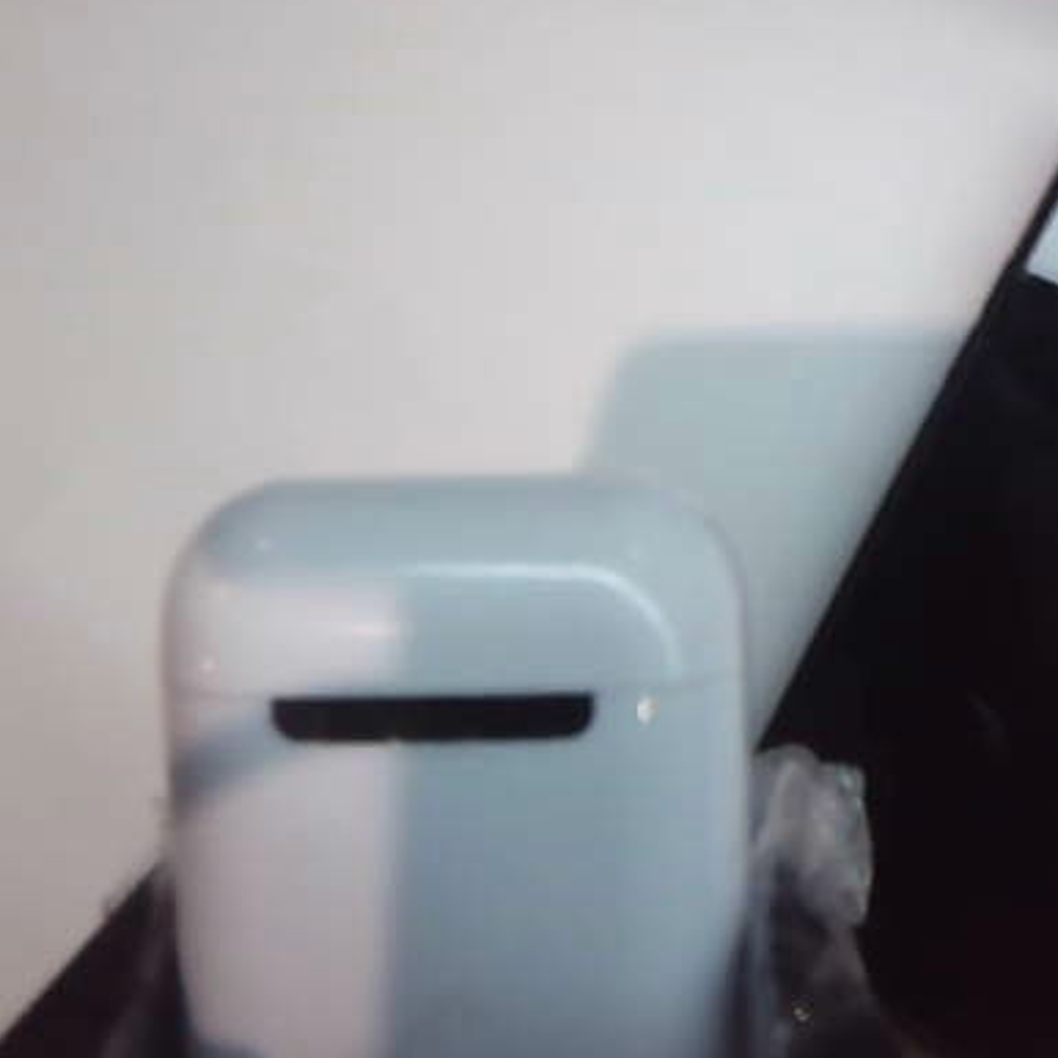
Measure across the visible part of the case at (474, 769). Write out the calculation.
Actual size ≈ 4.1 cm
Opposite edges: (169, 769), (746, 769)
Size in the image = 746 − 169 = 577 px
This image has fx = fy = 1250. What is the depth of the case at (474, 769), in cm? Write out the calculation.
Depth = focal length × actual size / size in the image = 1250 × 4.1 / 577 = 8.9 cm
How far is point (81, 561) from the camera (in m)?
0.26
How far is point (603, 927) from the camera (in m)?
0.09
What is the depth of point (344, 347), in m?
0.26
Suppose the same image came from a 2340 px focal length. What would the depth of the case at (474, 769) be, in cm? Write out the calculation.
Depth = focal length × actual size / size in the image = 2340 × 4.1 / 577 = 16.6 cm
